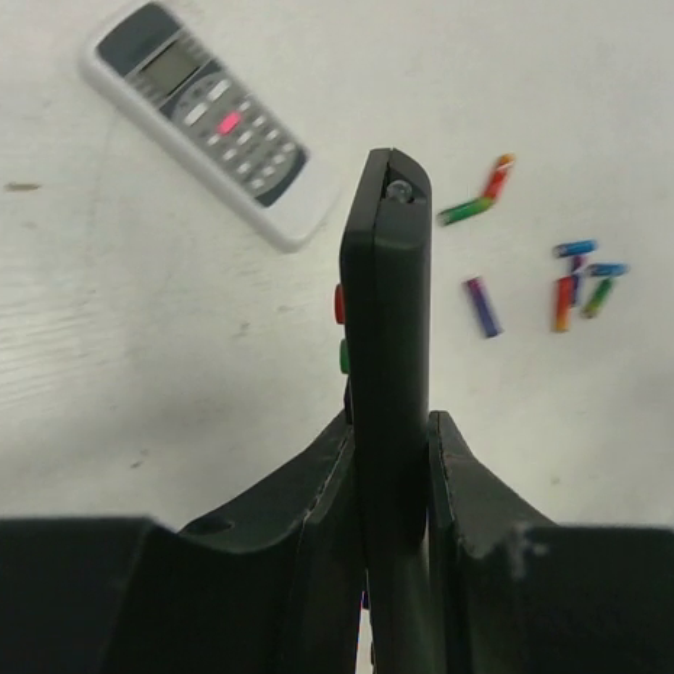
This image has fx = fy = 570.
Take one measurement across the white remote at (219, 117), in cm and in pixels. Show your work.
Physical size ~ 5.3 cm
Edge pixels: (179, 162), (246, 87)
Size in the image = sqrt((246 - 179)**2 + (162 - 87)**2) = 101 px
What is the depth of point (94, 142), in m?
0.262
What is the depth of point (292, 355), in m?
0.313
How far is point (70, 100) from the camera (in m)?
0.258
